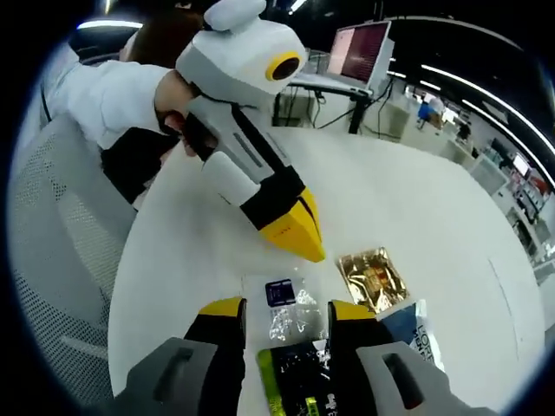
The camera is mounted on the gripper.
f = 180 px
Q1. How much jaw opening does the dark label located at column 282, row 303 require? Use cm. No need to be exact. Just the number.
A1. 2

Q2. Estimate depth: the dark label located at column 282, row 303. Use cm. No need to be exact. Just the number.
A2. 13

